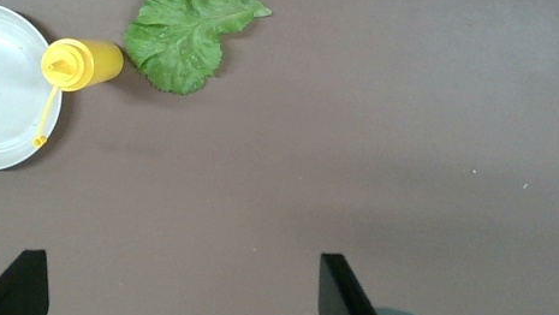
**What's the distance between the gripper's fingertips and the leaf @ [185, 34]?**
39.9 cm

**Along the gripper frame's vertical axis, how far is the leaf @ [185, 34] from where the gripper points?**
8.5 cm up

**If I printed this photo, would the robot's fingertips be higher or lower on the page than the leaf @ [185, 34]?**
lower

